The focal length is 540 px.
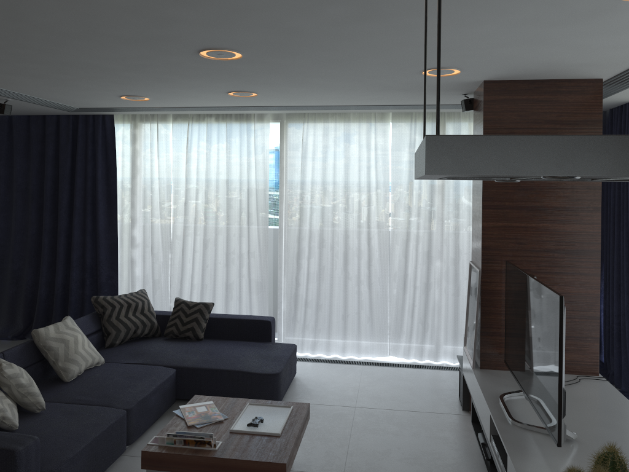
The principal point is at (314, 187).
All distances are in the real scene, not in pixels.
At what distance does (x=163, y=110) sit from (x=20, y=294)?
2.79 metres

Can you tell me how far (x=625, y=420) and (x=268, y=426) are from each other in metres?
2.02

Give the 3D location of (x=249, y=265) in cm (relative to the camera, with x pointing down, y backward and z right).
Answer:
(83, -584, -70)

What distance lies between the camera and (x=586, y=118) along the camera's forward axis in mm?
3748

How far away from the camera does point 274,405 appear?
139 inches

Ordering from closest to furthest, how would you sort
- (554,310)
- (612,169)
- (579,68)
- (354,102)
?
1. (612,169)
2. (554,310)
3. (579,68)
4. (354,102)

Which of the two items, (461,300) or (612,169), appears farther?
(461,300)

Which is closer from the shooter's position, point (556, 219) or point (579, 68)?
point (579, 68)

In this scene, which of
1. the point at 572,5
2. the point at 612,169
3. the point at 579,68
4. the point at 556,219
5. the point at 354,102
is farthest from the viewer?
the point at 354,102

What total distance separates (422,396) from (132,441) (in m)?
2.38

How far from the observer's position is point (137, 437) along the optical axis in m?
3.72

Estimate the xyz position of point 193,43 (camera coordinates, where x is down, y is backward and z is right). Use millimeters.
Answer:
(-783, -2949, -656)

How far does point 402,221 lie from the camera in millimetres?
5635

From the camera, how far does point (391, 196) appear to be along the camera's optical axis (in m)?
5.61

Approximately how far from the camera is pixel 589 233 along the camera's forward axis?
374 cm

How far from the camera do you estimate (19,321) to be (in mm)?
6200

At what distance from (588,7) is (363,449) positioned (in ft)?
9.90

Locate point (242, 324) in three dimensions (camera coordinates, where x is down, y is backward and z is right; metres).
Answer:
(1.32, -5.22, -0.69)

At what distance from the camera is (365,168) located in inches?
223

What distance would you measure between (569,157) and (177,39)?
8.10 ft

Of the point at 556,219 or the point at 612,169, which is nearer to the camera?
the point at 612,169

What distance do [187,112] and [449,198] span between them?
2900 mm

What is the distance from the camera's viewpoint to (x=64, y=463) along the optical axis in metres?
2.90
